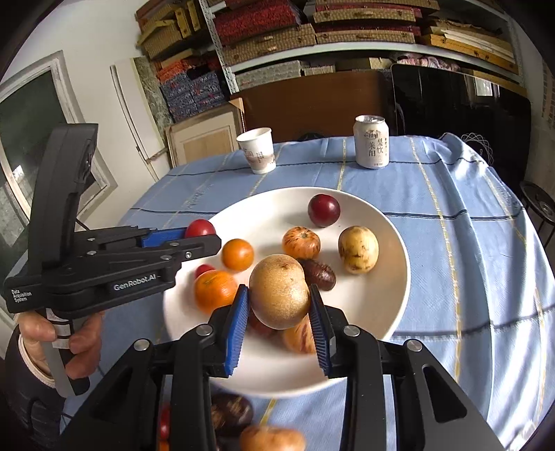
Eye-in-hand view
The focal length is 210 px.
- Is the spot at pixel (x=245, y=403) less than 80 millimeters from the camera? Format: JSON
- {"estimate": false}
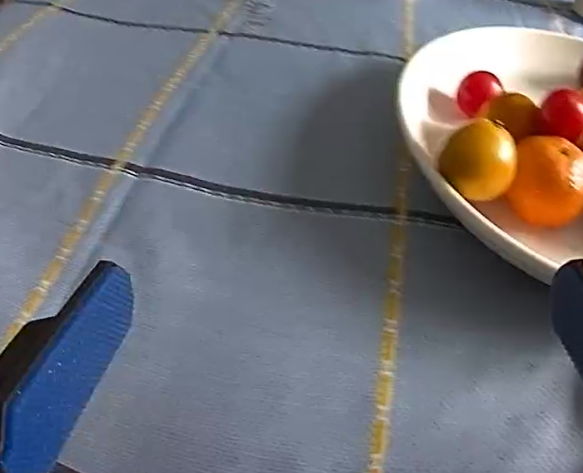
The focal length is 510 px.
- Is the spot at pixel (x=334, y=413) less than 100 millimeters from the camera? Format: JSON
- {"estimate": false}
